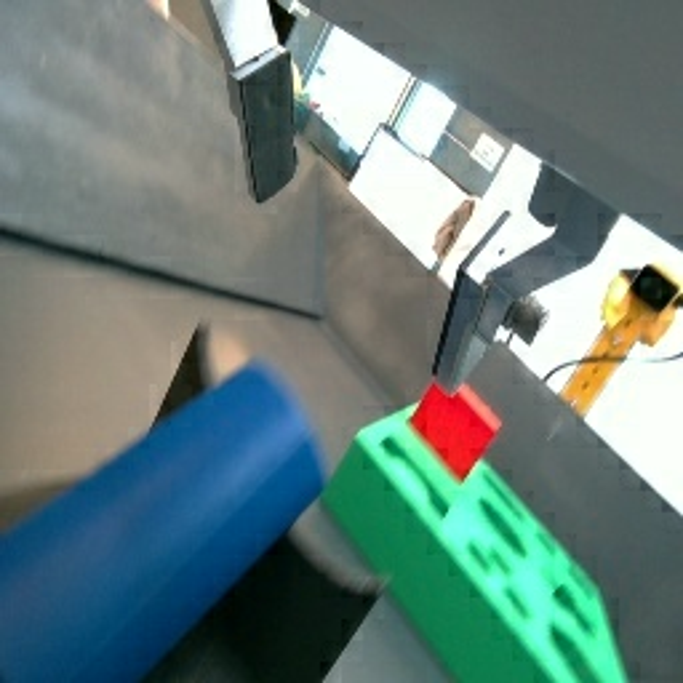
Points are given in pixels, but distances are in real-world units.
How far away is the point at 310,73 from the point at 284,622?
16.892 feet

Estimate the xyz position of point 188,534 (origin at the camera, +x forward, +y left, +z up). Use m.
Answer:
(0.126, 0.044, -0.044)

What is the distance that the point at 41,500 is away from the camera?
16.7 centimetres

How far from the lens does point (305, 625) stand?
0.16 m

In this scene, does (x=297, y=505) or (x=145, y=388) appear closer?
(x=297, y=505)

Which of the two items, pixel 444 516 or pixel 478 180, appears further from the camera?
pixel 478 180

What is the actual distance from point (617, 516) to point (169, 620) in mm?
526

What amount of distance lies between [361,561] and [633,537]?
1.209ft

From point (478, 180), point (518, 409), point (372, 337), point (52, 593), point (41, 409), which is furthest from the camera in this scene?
point (478, 180)

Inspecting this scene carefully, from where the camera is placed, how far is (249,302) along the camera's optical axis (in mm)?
491

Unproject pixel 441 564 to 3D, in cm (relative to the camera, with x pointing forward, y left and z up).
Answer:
(27.4, -7.1, -11.1)

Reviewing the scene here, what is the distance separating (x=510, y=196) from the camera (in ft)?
9.79

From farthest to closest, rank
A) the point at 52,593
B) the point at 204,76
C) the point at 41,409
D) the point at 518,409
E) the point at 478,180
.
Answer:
the point at 478,180
the point at 518,409
the point at 204,76
the point at 41,409
the point at 52,593

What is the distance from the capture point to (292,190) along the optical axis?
23.73 inches

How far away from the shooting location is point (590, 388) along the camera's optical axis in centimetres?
55.2

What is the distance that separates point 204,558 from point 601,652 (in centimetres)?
34.0

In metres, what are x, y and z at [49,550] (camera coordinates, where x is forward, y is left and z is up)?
(0.114, 0.079, -0.044)

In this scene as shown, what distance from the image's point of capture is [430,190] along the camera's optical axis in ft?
8.24

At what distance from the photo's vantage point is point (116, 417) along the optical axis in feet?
0.77

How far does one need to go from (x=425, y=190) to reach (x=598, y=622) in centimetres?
235.3

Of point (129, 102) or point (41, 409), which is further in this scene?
point (129, 102)

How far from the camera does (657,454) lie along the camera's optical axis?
2091mm

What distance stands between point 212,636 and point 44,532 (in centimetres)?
8.4
